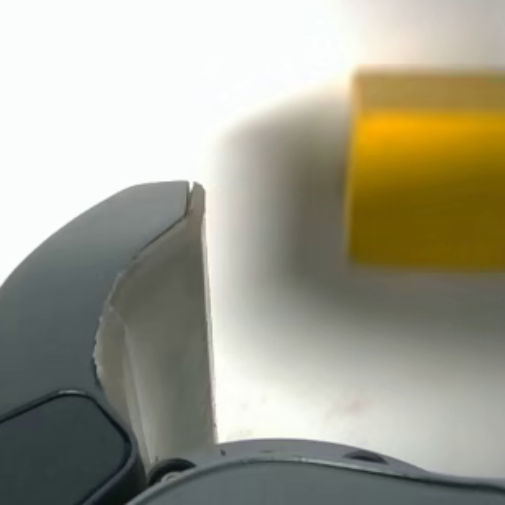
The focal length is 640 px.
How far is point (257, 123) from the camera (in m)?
0.19
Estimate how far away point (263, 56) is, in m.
0.18
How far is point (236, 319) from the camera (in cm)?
22.6
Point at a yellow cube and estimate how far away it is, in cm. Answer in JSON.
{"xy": [446, 144], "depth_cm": 14.5}
